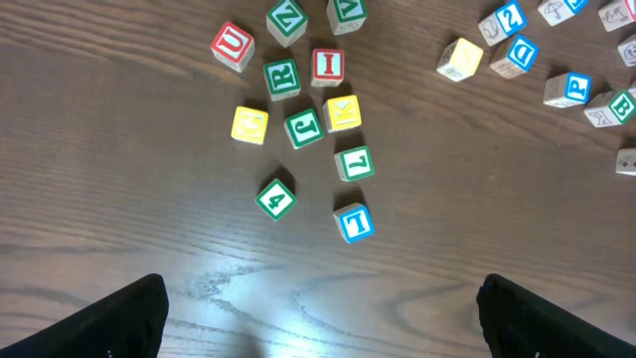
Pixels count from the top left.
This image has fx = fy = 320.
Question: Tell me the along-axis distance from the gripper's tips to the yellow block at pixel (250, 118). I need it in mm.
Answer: 229 mm

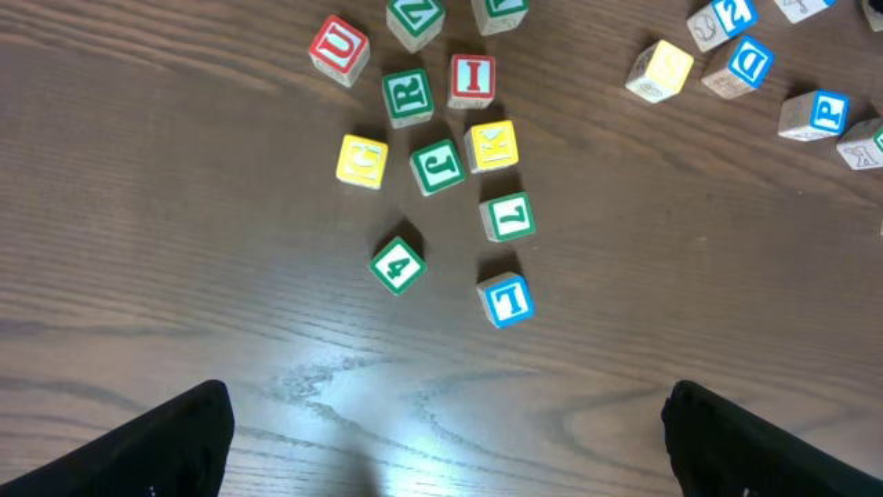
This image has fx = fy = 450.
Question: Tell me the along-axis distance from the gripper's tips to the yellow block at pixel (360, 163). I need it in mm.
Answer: 228 mm

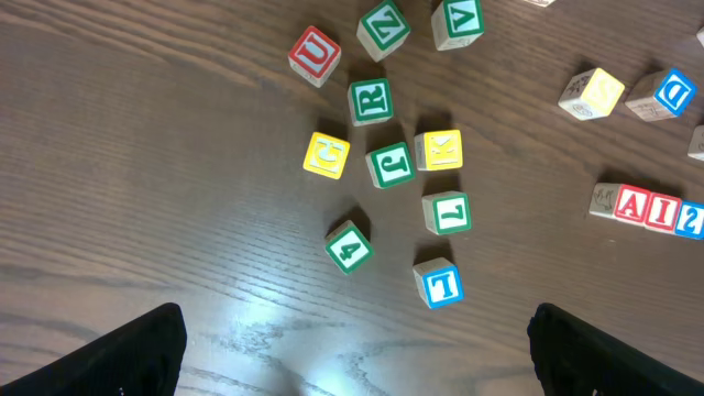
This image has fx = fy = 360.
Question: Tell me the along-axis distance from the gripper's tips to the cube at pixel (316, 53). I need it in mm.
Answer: 219 mm

